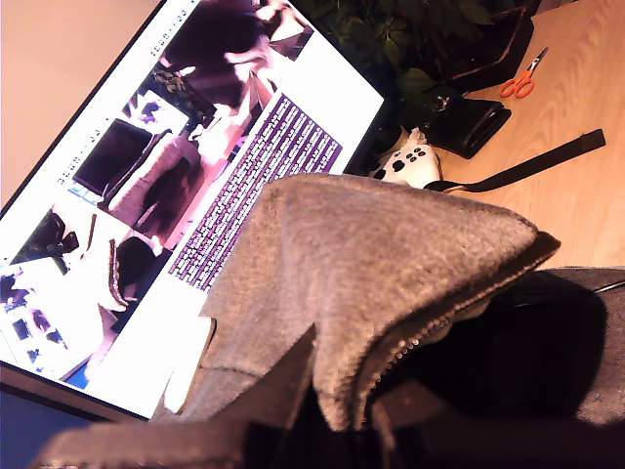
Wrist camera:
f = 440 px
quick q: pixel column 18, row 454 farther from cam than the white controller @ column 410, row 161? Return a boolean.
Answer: False
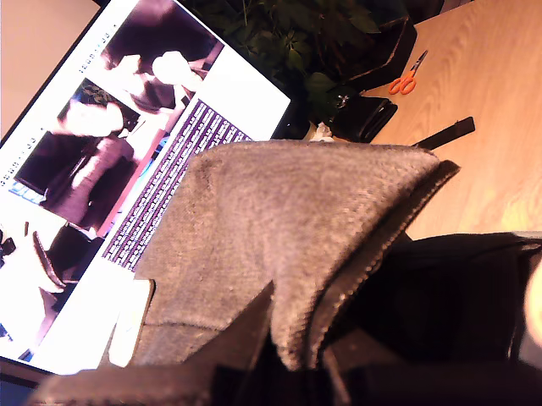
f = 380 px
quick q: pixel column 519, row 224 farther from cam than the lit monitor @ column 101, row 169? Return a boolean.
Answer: False
